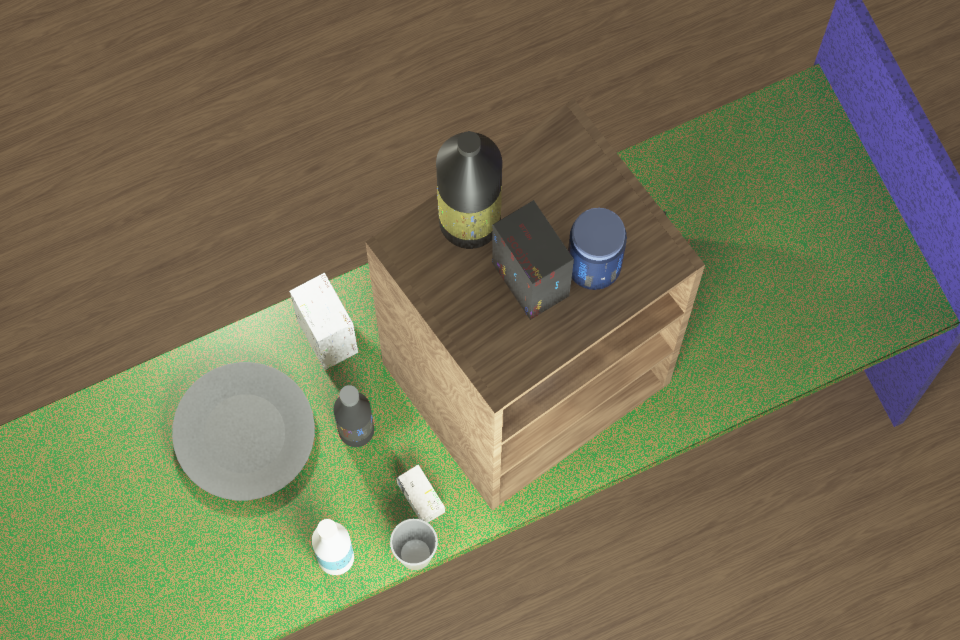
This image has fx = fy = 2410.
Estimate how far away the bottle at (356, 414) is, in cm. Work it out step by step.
True size ~ 5.9 cm
Edge pixels: (335, 419), (371, 412)
Size in pixels = sqrt((371 - 335)**2 + (419 - 412)**2) = 37 px
Depth = focal length * true size / size in pixels = 2410 * 5.9 / 37 = 384.3 cm
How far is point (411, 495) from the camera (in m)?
3.921
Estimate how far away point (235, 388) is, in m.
4.010
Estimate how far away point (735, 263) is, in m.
4.081
